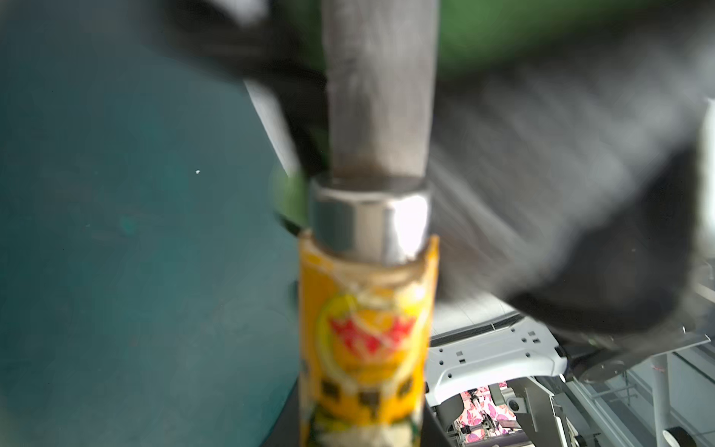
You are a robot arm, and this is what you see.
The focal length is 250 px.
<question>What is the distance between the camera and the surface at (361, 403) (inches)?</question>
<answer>2.0</answer>
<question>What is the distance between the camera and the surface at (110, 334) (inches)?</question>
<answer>6.5</answer>
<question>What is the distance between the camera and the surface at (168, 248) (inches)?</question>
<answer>8.8</answer>
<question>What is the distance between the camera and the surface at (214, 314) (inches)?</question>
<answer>9.8</answer>
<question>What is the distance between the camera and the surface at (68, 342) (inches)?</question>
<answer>5.7</answer>
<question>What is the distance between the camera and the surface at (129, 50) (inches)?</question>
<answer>9.9</answer>
